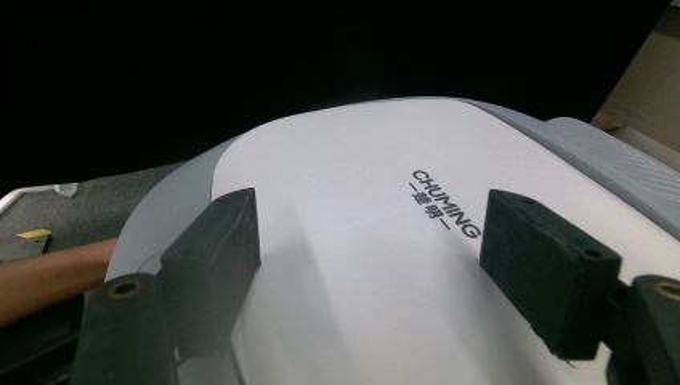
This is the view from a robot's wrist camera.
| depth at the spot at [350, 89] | 1262 mm |
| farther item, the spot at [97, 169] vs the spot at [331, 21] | the spot at [97, 169] |
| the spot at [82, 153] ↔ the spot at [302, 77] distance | 798 mm |
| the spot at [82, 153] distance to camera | 1189 mm |
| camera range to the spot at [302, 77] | 1197 mm |
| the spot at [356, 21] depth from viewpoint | 1097 mm |
